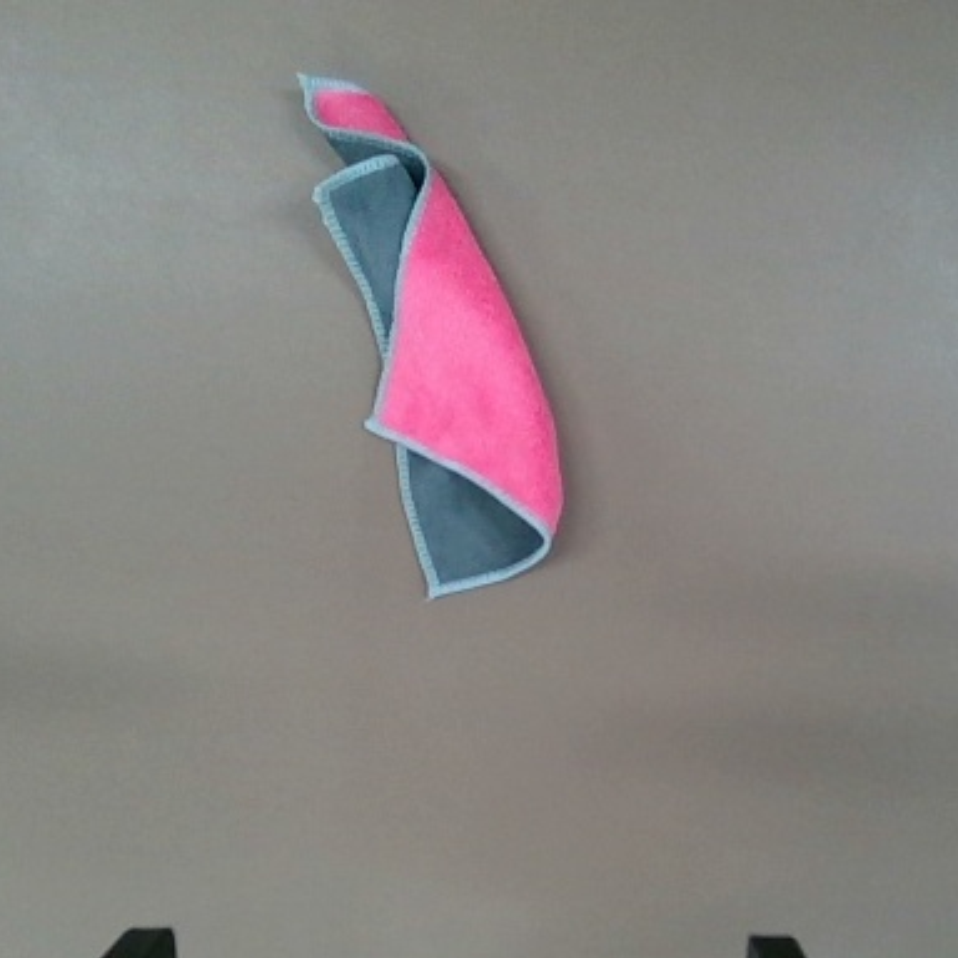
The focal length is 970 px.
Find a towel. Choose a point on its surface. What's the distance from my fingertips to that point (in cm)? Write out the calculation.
Where the fingertips would meet: at (471, 954), depth ≈ 16.4 cm
Towel: at (460, 405), depth ≈ 52.9 cm
Forward = object depth − fingertip depth = 52.9 − 16.4 = 36.5 cm
Right of the fingertips ≈ -3.0 cm
Down from the fingertips ≈ -16.8 cm
Total distance = √(forward² + right² + down²) = √(36.5² + (-3.0)² + (-16.8)²) = 40.3 cm
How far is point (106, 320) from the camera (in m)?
0.525
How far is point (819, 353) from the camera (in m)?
0.537
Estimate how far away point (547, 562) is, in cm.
56.5
